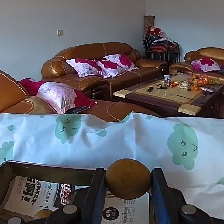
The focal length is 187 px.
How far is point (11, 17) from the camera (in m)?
1.804
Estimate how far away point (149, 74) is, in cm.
299.5
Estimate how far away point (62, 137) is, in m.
0.261
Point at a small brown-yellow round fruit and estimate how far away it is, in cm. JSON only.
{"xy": [129, 179], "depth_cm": 10.7}
